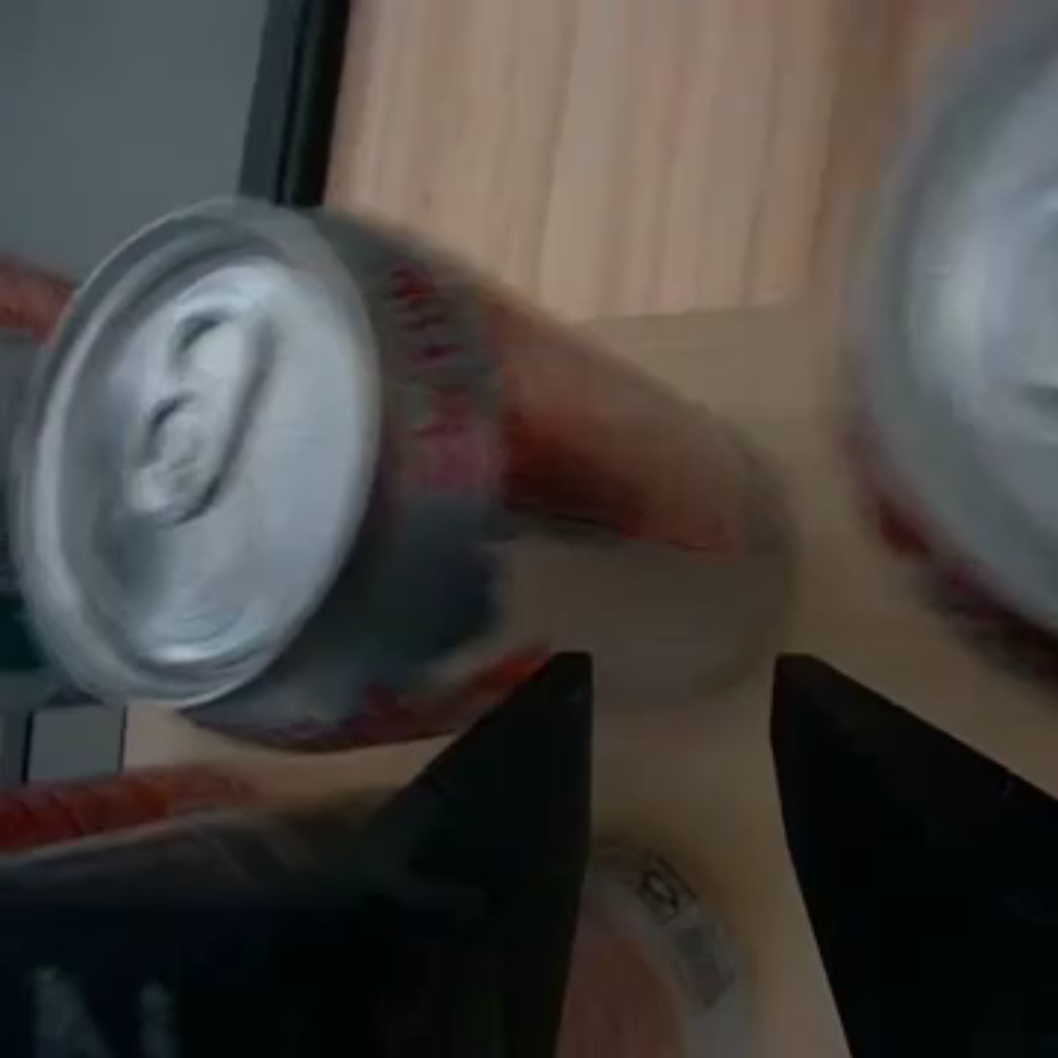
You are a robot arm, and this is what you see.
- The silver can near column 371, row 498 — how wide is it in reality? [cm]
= 5.4
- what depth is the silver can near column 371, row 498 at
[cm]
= 9.1
